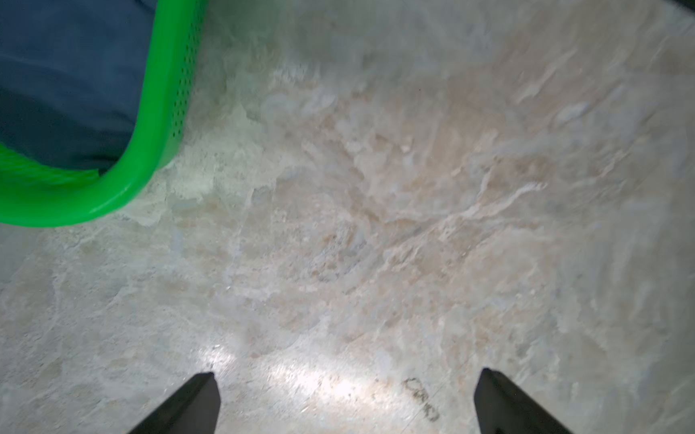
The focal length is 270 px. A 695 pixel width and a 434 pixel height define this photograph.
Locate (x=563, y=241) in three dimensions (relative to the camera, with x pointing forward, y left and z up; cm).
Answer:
(27.4, -21.8, -2.3)

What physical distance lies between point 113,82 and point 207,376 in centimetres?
19.3

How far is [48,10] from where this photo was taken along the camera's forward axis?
0.180 m

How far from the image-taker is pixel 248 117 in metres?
0.239

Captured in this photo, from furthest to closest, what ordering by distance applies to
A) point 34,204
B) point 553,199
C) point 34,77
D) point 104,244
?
1. point 553,199
2. point 104,244
3. point 34,77
4. point 34,204

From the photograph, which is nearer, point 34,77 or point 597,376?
point 34,77

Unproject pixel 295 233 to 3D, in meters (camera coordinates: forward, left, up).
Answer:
(0.248, 0.048, -0.014)

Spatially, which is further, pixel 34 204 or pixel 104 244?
pixel 104 244

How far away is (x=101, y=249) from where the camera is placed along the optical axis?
0.236 m

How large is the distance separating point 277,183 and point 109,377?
0.786 feet

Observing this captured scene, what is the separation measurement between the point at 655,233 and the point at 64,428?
0.621m

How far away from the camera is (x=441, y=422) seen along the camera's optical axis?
0.896 feet

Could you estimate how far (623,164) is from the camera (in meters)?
0.276

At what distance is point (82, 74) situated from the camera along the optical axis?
0.596ft

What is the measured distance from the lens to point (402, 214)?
257 mm

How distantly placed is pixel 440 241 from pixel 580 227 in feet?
0.480

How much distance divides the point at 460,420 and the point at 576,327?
0.153 meters

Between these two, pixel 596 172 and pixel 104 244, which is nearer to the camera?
pixel 104 244

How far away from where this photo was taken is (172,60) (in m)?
0.145

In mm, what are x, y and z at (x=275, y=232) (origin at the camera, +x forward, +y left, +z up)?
(247, 66, -14)

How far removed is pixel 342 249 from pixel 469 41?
215 millimetres

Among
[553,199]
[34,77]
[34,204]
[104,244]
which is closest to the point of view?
[34,204]

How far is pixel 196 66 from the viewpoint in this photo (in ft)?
0.763
